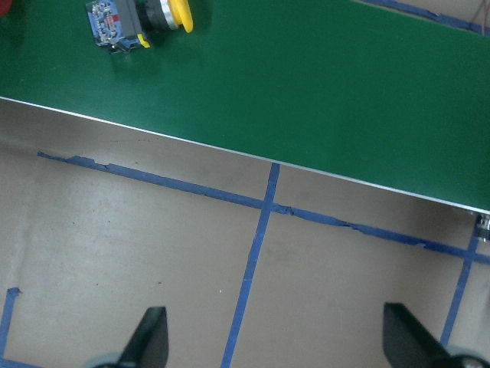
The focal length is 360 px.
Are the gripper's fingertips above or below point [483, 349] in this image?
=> above
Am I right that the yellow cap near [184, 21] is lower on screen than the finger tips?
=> no
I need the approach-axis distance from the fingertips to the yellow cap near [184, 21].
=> 0.158 m
